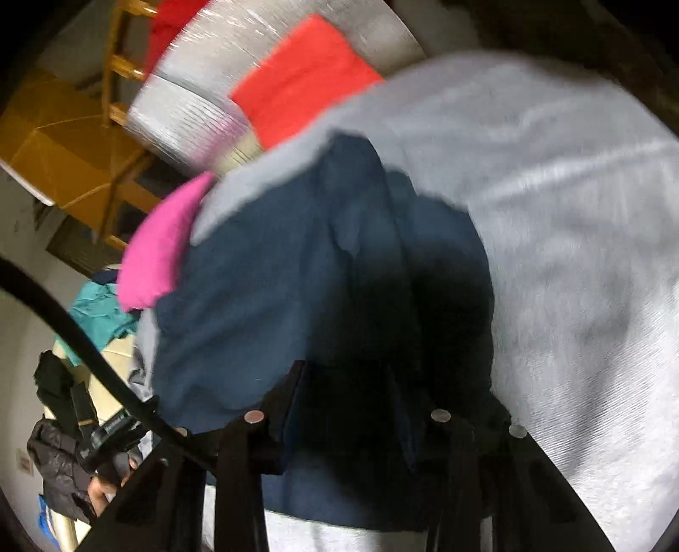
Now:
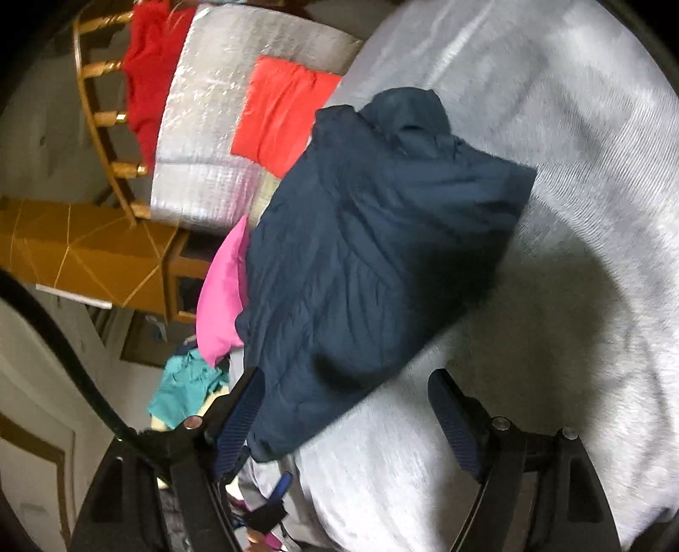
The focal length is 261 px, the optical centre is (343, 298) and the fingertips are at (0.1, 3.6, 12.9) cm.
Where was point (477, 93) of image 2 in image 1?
[530, 269]
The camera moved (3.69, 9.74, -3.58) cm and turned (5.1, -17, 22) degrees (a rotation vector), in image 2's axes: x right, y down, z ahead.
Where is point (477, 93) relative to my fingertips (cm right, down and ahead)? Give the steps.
Same point in image 1: (530, 269)
Lens distortion: too large to triangulate
Estimated depth ≈ 12.7 cm
Right of the camera ≈ 9.8 cm
Down from the camera ≈ -15.0 cm
Offset = (right, down, depth) − fingertips = (9.8, -15.0, 12.7) − (0.1, 3.6, 12.9) = (9.7, -18.6, -0.2) cm
Between the fingers? no
